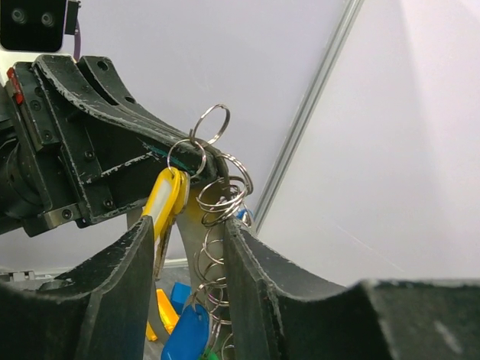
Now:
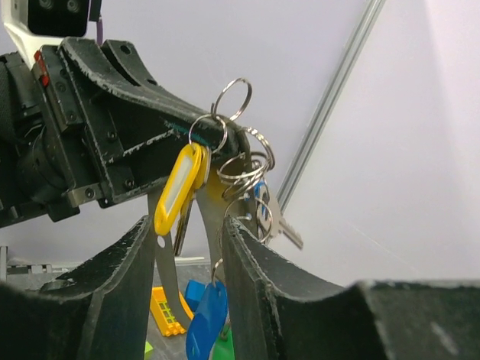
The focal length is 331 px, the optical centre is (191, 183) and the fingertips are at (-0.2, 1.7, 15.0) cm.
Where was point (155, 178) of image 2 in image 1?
[134, 200]
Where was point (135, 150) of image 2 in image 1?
[113, 171]
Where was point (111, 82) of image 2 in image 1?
[88, 101]
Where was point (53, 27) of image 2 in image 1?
[27, 41]
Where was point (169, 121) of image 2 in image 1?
[147, 143]
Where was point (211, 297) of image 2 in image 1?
[192, 320]
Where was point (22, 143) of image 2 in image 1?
out of view
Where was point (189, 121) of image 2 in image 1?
[167, 144]
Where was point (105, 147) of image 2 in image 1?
[82, 167]
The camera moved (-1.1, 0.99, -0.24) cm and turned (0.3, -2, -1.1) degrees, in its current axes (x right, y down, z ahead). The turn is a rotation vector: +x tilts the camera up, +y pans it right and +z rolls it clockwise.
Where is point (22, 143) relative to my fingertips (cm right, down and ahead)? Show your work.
In image 1: out of view, so can't triangulate
Depth ≈ 26.9 cm
Right of the camera = (x − centre x) × depth / focal length = (22 − 191) × 26.9 / 331 = -13.7 cm
Down from the camera = (y − centre y) × depth / focal length = (143 − 183) × 26.9 / 331 = -3.3 cm
Offset = (right, down, depth) − fingertips = (-13.7, -3.3, 26.9) − (-0.2, 1.7, 15.0) = (-13.5, -5.0, 11.9) cm
Would the fingertips close on that exact spot? no
